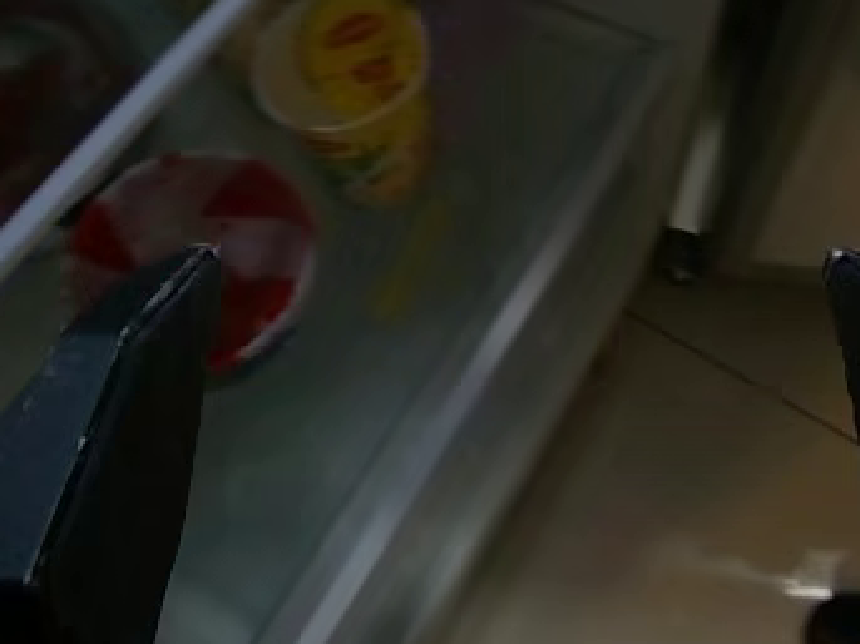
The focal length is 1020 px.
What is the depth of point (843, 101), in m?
0.595
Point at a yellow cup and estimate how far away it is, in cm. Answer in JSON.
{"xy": [342, 61], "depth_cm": 50.4}
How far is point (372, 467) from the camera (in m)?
0.493
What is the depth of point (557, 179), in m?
0.582
